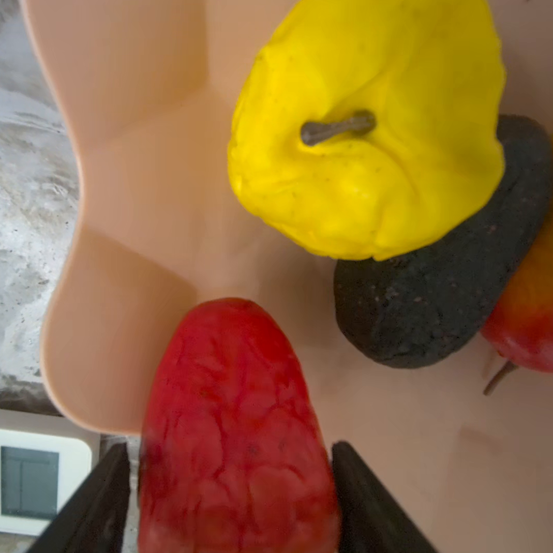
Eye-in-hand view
Question: If this photo were flipped left to right, which half would the dark avocado appear in, right or left?
a) right
b) left
Answer: b

Question: Would a leftward sideways sweep of the gripper, in the camera's view, be the direction that could clip the dark avocado?
a) yes
b) no
Answer: b

